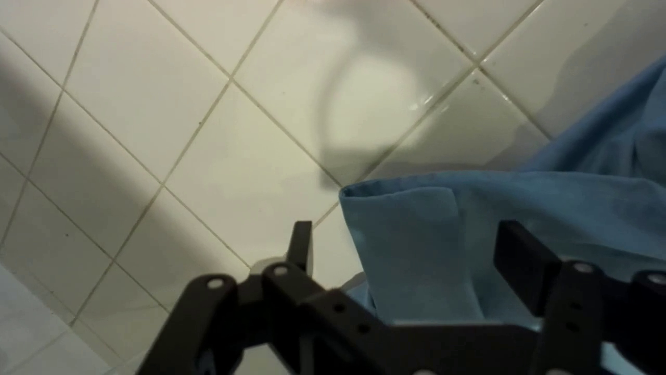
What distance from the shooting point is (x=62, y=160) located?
0.336m

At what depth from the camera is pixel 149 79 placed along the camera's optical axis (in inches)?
11.01

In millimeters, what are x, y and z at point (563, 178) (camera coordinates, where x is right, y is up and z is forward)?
(100, 5, 169)

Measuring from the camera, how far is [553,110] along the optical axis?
8.15 inches

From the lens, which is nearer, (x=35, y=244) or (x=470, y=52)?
(x=470, y=52)

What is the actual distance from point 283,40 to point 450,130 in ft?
0.383

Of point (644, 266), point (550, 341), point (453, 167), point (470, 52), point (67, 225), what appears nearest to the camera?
point (550, 341)

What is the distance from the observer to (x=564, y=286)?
103 mm

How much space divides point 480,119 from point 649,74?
0.078 m

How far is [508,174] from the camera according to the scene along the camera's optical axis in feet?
0.569

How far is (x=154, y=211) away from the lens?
32.3 centimetres

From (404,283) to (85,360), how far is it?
0.397 meters

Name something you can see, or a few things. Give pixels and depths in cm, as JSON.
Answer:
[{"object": "pillowcase", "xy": [406, 250], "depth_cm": 19.1}]

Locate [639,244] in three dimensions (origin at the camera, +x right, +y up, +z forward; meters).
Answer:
(0.126, -0.023, 0.159)

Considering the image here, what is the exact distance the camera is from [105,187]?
33.1 cm

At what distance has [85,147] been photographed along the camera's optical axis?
32.3 cm

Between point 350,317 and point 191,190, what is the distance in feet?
0.803

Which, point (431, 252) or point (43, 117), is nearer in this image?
point (431, 252)
